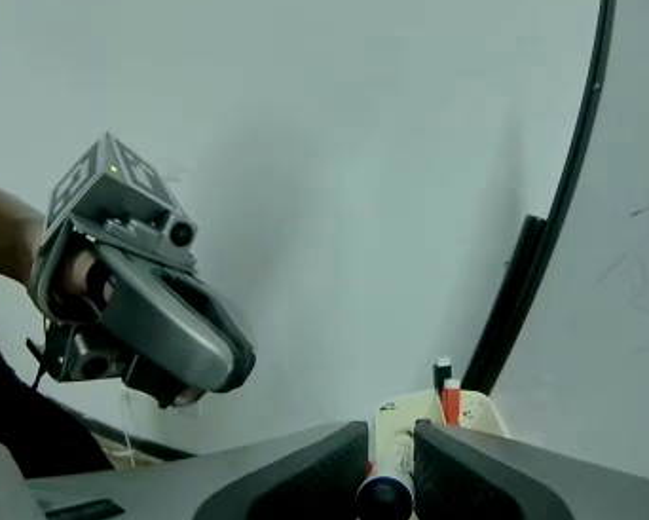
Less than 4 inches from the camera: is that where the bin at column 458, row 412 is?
No

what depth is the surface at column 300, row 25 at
20.8 inches

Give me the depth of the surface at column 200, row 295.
7.1 inches

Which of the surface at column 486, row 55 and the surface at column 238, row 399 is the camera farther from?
The surface at column 238, row 399

